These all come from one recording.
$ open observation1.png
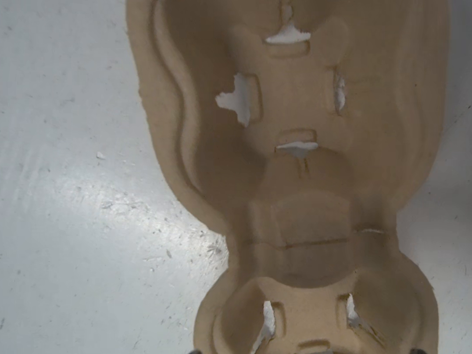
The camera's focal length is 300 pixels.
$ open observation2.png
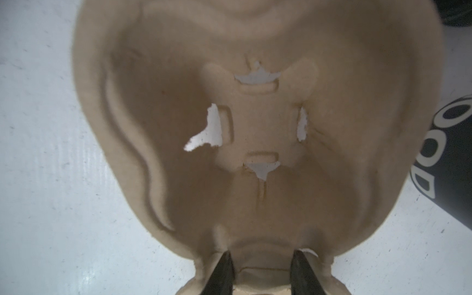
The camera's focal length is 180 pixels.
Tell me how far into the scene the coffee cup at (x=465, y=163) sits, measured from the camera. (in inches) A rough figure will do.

3in

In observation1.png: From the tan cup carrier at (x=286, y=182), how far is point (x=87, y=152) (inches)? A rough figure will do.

4in

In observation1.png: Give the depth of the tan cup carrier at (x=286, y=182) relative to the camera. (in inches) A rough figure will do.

5in

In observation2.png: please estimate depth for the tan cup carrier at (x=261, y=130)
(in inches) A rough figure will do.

4in

